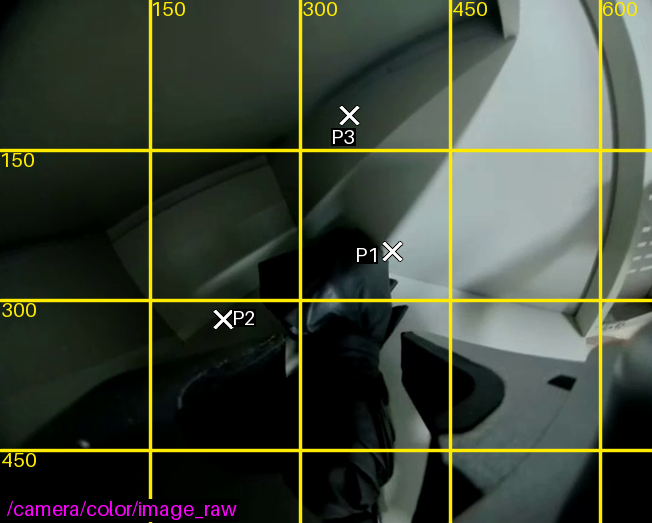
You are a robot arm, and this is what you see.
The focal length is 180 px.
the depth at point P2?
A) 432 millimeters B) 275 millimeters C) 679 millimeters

B

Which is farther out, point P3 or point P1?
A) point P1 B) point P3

A

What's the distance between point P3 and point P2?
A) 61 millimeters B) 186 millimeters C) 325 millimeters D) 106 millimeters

C

